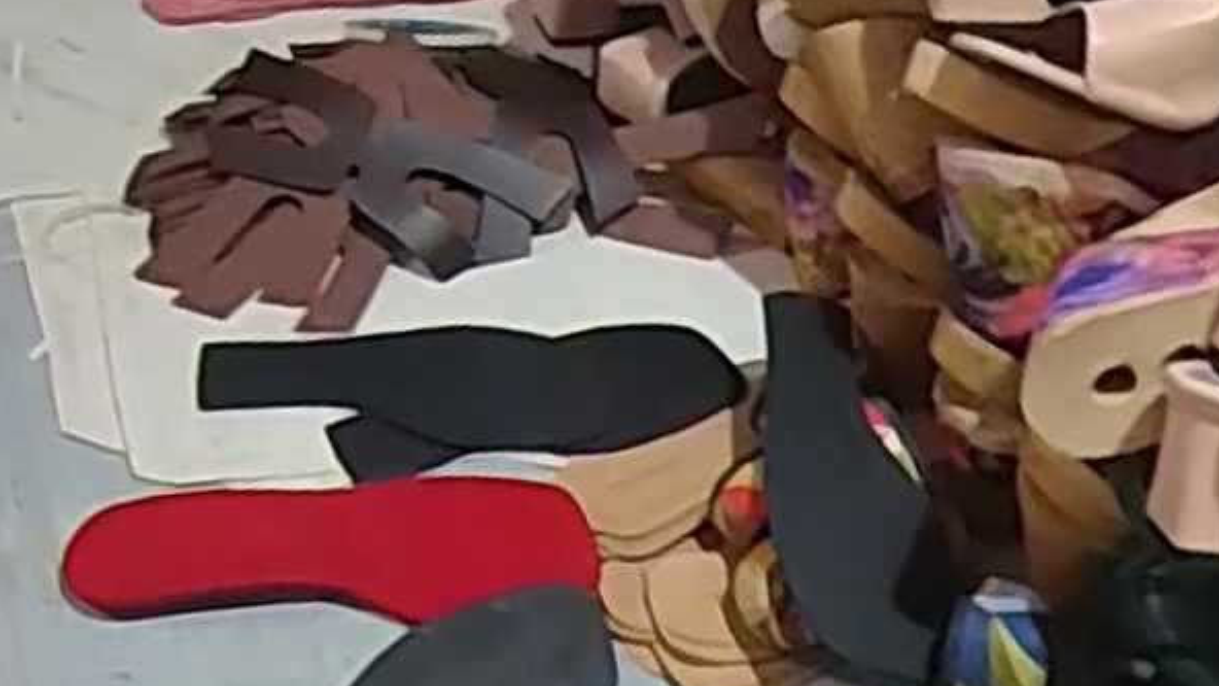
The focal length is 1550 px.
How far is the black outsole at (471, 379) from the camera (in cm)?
80.1
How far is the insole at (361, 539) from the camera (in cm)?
71.1
